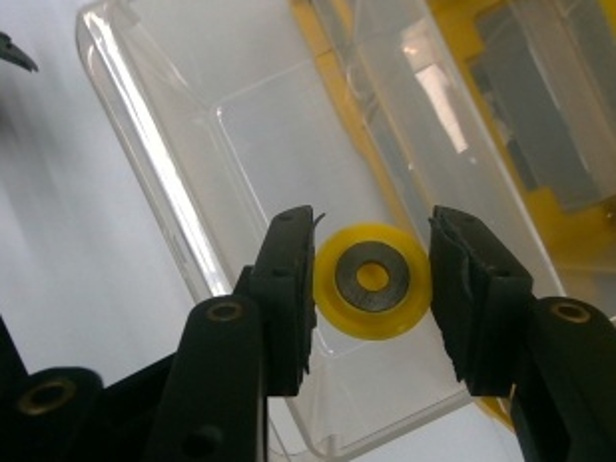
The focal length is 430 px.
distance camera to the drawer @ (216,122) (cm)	39.3
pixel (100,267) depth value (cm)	38.8
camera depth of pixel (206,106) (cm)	39.3
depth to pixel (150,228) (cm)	39.0
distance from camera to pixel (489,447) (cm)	38.2
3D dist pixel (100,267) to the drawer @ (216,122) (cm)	16.2
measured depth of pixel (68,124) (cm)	39.1
